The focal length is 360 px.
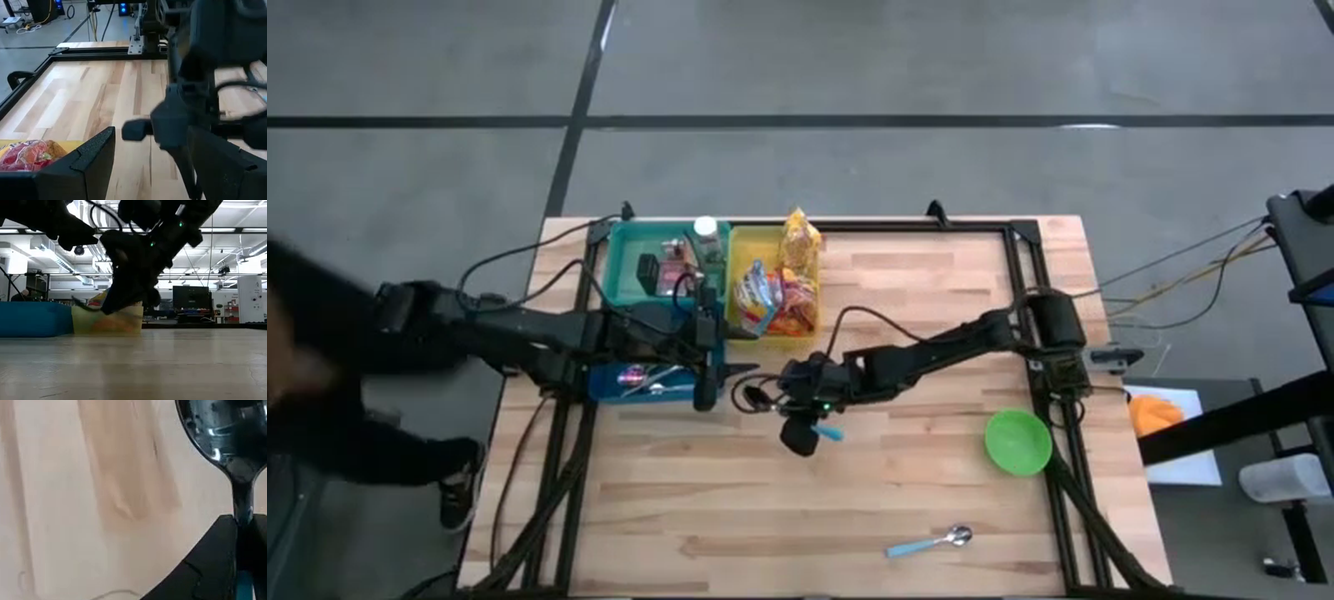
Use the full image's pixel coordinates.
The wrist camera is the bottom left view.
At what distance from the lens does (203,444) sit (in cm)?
10.4

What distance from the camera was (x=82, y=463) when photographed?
0.668 feet

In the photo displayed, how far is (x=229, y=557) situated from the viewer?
0.075 m

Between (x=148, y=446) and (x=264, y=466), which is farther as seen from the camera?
(x=148, y=446)

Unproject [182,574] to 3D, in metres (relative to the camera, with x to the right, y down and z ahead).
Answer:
(0.010, 0.014, 0.070)

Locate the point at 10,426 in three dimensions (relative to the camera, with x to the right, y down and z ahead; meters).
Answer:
(-0.073, -0.046, 0.238)

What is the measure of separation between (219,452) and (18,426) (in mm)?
164

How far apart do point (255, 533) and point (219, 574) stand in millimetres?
26

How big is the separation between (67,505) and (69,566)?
3.2 centimetres

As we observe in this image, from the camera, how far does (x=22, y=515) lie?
216 millimetres

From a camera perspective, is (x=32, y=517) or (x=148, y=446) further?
(x=32, y=517)

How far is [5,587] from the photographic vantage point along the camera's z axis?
0.210 meters

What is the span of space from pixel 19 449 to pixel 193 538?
0.406 ft

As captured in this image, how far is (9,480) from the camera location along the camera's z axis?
227 millimetres

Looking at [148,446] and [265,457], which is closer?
[265,457]

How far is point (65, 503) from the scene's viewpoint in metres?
0.203

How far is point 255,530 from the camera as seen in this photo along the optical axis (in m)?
0.089
